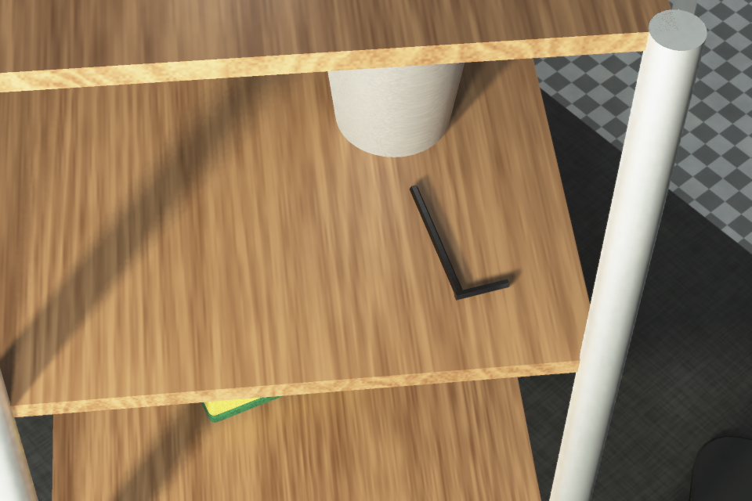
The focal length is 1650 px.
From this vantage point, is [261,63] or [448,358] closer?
[261,63]

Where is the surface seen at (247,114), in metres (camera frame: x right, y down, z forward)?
(-0.058, -0.061, 0.738)

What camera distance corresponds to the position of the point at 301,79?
752 millimetres

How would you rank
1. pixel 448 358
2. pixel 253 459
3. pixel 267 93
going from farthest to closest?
1. pixel 253 459
2. pixel 267 93
3. pixel 448 358

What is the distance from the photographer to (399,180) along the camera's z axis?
0.72 m

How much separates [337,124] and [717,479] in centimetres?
43.8

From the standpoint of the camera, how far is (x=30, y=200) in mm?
705

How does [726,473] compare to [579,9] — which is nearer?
[579,9]

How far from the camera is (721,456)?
3.469ft

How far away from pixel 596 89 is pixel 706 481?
1.46 metres

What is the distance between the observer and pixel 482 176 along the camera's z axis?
718 mm

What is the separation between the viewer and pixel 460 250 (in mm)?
693

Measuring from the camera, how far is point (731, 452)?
105.9 centimetres

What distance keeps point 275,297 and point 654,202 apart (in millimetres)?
178

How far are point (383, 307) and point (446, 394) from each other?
20.2cm

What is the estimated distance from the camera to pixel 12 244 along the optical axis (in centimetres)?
69.0

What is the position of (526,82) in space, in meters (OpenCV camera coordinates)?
(0.069, -0.077, 0.753)
